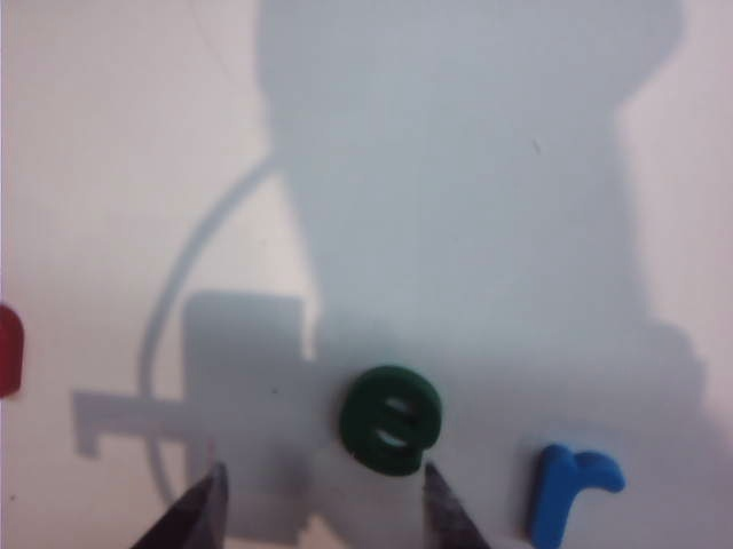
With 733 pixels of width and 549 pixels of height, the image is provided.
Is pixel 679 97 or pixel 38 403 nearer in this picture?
pixel 679 97

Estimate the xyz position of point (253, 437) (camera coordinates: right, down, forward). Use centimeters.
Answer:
(-2.9, 4.0, 12.8)

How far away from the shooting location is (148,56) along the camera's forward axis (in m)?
0.115

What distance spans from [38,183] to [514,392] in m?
0.122

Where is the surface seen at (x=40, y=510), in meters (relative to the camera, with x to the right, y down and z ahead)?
(-0.092, 0.066, 0.144)

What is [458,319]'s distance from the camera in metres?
0.114

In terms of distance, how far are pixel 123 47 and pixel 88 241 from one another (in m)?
0.046

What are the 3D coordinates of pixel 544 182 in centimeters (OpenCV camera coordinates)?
(3.5, -1.8, 10.6)

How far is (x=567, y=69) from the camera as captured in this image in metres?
0.102

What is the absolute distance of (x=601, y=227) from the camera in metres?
0.106

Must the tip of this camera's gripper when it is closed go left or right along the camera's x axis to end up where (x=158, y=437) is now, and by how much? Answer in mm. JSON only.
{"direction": "left", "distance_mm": 45}

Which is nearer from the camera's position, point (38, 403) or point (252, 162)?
point (252, 162)

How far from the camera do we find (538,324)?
0.112 metres

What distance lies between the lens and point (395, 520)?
126 mm

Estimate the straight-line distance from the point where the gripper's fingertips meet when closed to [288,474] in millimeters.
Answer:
37

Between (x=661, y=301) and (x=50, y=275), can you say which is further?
(x=50, y=275)

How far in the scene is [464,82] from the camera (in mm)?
105

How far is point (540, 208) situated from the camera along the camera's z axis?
10.7cm

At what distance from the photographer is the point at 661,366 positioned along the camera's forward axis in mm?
109

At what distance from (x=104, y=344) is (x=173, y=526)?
6.7 centimetres

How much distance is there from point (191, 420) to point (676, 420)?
0.111m

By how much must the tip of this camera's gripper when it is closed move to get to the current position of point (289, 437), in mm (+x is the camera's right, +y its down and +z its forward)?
(-11, 3, 31)

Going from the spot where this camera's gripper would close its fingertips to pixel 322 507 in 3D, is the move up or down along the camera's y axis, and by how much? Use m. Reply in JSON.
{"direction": "down", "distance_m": 0.020}

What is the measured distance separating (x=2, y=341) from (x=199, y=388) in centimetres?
5.2

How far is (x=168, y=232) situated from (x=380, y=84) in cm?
5.9
